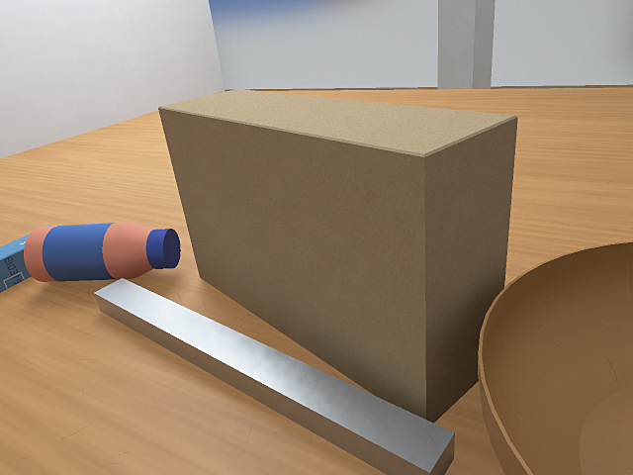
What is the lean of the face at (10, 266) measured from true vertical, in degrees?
Approximately 0 degrees.
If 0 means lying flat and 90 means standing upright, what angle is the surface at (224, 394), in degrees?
Approximately 0 degrees.
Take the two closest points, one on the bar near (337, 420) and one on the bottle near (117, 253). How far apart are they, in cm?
Approximately 1.0 cm.
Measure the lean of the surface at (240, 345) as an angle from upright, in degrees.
Approximately 90 degrees.
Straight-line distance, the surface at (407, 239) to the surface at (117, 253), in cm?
Approximately 24.2 cm.
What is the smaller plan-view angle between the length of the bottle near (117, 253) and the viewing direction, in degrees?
Approximately 81 degrees.
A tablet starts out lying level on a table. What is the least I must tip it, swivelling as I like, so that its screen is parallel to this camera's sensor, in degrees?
Approximately 64 degrees.
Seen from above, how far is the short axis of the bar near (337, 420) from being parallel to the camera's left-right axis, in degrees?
Approximately 49 degrees.
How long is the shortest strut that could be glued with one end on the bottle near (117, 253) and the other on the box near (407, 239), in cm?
Approximately 2.0 cm.
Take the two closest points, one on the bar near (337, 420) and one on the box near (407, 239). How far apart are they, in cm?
Approximately 0.6 cm.
